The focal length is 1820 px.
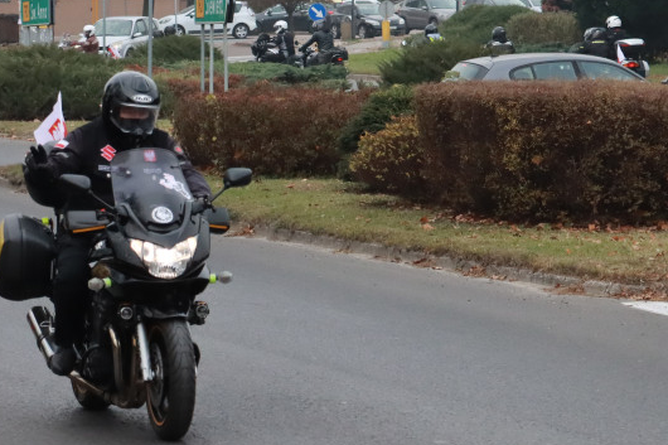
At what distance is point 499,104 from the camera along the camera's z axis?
49.0ft

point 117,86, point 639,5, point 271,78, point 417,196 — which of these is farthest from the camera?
point 639,5

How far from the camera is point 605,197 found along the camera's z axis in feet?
48.9

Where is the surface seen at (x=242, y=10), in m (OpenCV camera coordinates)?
(-3.66, -8.49, 72.86)

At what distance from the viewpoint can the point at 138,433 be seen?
8088 millimetres

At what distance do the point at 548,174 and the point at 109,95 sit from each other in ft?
25.0

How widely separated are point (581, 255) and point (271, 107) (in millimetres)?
7119

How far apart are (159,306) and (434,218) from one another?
8247 mm

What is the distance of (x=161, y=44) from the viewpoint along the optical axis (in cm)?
4701

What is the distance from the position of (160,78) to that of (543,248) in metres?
23.3

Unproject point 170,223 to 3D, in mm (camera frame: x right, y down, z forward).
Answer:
(-672, 6, 7501)

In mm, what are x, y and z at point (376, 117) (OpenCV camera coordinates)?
(433, -1072, 18711)

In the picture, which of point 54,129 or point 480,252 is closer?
point 54,129

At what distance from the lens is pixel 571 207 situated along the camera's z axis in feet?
49.4

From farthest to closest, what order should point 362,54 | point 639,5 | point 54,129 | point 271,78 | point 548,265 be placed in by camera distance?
point 362,54 > point 639,5 > point 271,78 > point 548,265 > point 54,129

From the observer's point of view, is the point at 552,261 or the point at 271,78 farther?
the point at 271,78

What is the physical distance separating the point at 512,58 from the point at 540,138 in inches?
312

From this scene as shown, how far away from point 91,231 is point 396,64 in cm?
2287

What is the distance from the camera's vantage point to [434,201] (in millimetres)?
16546

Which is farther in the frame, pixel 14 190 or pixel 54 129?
pixel 14 190

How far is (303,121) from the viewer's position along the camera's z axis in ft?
65.1

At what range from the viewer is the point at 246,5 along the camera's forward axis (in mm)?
72611

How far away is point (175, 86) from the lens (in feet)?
108
